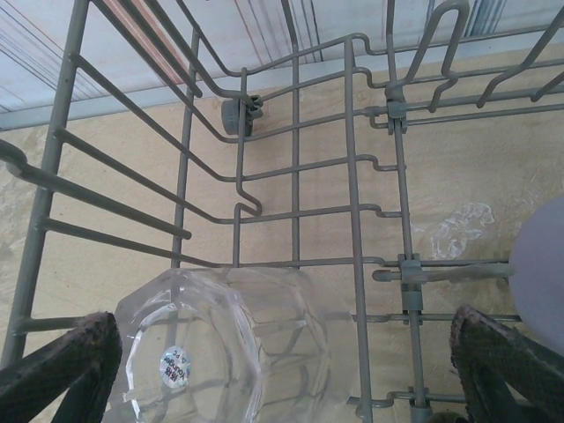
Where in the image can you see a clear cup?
(220, 352)

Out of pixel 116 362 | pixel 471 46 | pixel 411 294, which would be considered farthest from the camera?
pixel 471 46

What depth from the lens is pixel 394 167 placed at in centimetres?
21.0

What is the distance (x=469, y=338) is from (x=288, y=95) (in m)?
0.234

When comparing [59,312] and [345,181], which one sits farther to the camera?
[59,312]

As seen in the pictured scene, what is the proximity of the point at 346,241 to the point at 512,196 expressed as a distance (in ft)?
0.352

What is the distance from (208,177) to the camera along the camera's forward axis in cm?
28.2

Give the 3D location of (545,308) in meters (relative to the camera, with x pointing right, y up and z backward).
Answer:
(0.112, -0.042, -0.143)

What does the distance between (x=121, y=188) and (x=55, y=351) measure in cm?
25.4

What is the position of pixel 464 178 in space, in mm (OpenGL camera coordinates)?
(123, 20, -225)

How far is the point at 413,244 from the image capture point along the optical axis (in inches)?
8.76

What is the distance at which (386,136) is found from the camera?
24.6cm

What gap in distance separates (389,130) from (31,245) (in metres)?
0.196

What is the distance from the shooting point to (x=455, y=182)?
22.5 centimetres

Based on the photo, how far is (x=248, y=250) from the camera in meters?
0.255

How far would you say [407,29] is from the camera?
0.851 ft

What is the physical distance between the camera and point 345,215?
0.777ft
